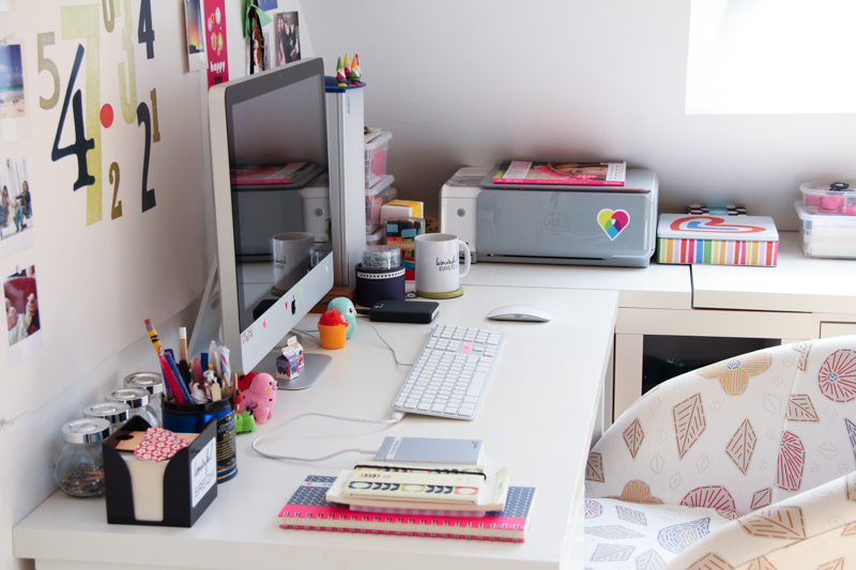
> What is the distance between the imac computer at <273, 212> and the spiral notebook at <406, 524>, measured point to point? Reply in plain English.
I'd say 0.52 meters.
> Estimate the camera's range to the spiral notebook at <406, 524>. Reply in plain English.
The spiral notebook at <406, 524> sits about 1.47 meters away.
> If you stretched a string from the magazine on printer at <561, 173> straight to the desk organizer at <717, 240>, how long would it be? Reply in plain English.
roughly 0.31 meters
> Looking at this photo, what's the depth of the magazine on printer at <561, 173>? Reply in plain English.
It's about 2.47 meters away.
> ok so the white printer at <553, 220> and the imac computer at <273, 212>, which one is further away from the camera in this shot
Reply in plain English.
The white printer is deeper.
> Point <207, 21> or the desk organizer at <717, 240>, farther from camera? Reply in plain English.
I think the desk organizer at <717, 240>.
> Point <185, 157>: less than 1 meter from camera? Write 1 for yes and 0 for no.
0
